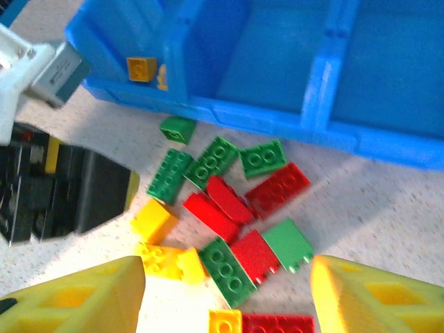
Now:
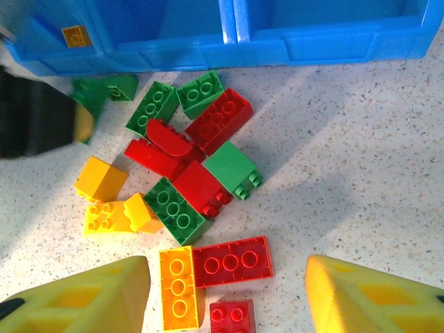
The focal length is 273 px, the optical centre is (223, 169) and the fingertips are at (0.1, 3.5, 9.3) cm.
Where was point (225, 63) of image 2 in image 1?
[291, 137]
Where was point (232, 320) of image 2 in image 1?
out of view
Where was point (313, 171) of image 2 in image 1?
[359, 258]
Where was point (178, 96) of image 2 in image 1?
[240, 157]
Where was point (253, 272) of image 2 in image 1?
out of view
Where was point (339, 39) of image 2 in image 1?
[407, 149]
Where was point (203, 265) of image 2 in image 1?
[250, 331]
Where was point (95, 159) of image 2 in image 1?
[155, 203]
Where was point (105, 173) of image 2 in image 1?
[163, 219]
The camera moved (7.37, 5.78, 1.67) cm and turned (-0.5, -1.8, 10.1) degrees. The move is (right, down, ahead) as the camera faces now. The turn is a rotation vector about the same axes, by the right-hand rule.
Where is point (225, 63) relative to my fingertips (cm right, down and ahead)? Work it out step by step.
Same point in image 1: (291, 137)
Lens distortion: small
Corrected for the turn = (291, 137) rotated by (0.5, 1.8, -10.1) degrees = (293, 122)
Shift in x = 293 - 225 = 68 px
Pixels from centre = 293 - 223 = 70 px
Depth = (focal length · move right - pixels from centre · move ahead) / shift = (273 · 7.37 - 70 · 1.67) / 68 = (2012.01 - 116.9) / 68 = 1895.11 / 68 = 27.9 cm
Right of the camera = (x - centre x) · depth / focal length = (225 - 223) · 27.9 / 273 = 0.2 cm
Down from the camera = (y - centre y) · depth / focal length = (63 - 169) · 27.9 / 273 = -10.8 cm
From the fingertips = (right, down, depth) - fingertips = (0.2, -10.8, 27.9) - (0.1, 3.5, 9.3) = (0.1, -14.3, 18.6) cm
Would the fingertips close on that exact spot? no
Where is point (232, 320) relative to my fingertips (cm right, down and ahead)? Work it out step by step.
Same point in image 1: out of view, so can't triangulate
Estimated depth ≈ 20.6 cm
Right of the camera = (x - centre x) · depth / focal length = (232 - 223) · 20.6 / 273 = 0.7 cm
Down from the camera = (y - centre y) · depth / focal length = (320 - 169) · 20.6 / 273 = 11.4 cm
From the fingertips = (right, down, depth) - fingertips = (0.7, 11.4, 20.6) - (0.1, 3.5, 9.3) = (0.6, 7.9, 11.3) cm
Would the fingertips close on that exact spot? no
